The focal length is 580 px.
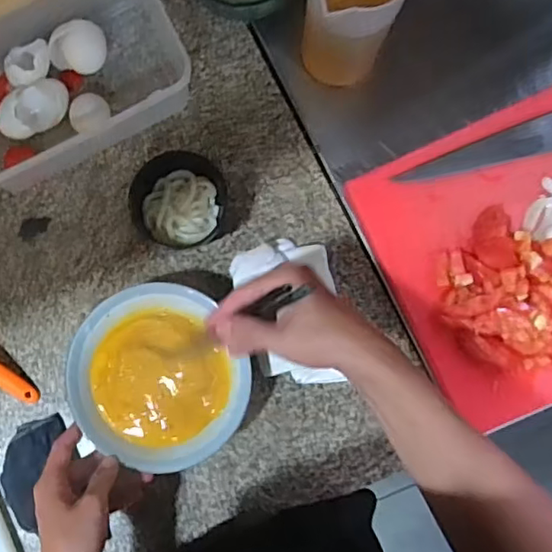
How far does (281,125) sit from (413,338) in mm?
267

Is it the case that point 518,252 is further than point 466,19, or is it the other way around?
point 466,19

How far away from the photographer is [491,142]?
2.062 ft

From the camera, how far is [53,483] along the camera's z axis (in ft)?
1.602

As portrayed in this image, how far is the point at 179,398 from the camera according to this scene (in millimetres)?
566

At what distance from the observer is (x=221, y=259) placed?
634mm

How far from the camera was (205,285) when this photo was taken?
0.630 meters

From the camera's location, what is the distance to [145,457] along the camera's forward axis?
0.548 metres

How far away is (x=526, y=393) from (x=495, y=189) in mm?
202

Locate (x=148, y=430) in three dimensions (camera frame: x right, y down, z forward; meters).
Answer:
(-0.129, 0.154, 0.562)

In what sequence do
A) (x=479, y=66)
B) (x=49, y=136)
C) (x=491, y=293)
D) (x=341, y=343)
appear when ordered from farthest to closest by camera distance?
(x=479, y=66)
(x=49, y=136)
(x=491, y=293)
(x=341, y=343)

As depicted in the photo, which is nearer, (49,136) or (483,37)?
(49,136)

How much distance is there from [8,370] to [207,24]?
1.475 feet

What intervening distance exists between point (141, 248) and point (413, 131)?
331 mm

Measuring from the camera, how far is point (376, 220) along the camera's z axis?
0.625 meters

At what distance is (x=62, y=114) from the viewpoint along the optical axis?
0.627m

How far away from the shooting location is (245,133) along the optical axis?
2.163 ft

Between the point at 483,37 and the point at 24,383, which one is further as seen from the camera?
the point at 483,37

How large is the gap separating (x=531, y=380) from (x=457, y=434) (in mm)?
212

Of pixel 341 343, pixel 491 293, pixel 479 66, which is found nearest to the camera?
pixel 341 343

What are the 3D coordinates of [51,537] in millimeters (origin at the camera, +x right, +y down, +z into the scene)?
(-187, 218, 454)

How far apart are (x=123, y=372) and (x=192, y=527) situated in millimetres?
182

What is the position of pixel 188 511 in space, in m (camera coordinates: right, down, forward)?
(-0.095, 0.249, 0.602)
